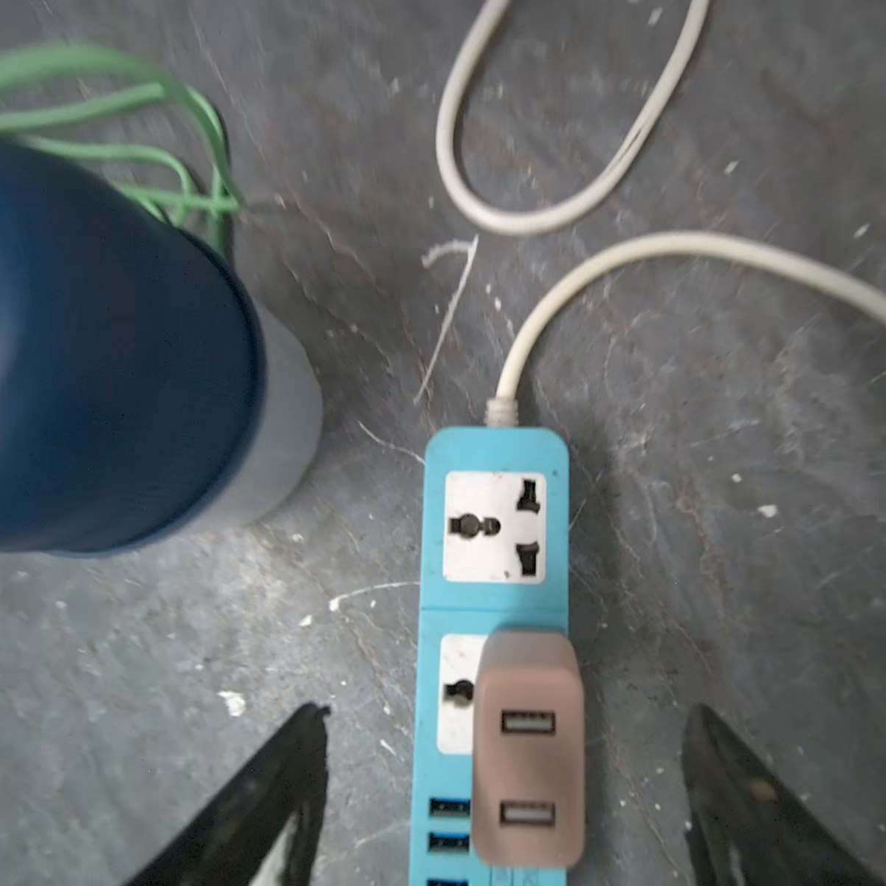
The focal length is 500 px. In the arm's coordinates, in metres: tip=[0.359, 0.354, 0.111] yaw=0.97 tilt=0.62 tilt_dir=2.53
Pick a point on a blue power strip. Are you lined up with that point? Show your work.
Blue power strip: pixel (465, 610)
Going straight down, the gripper lands at: (513, 699)
Offset right in the image ≈ -0.015 m
Offset up in the image ≈ 0.010 m
Image right, in the arm's axes = (cos(yaw), sin(yaw)) = (cos(0.97), sin(0.97)) = (0.565, 0.825)
Image up, in the arm's axes = (-sin(yaw), cos(yaw)) = (-0.825, 0.565)
Move = offset right × image right + offset up × image up = -0.015 × (0.565, 0.825) + 0.010 × (-0.825, 0.565) = (-0.017, -0.007) m
Target = tip + move = (0.359, 0.354) + (-0.017, -0.007) = (0.342, 0.347) m
Distance to move = √((-0.017)² + (-0.007)²) = 0.018 m
Lined up (within 0.02 m)? 0.018 < 0.02, so yes
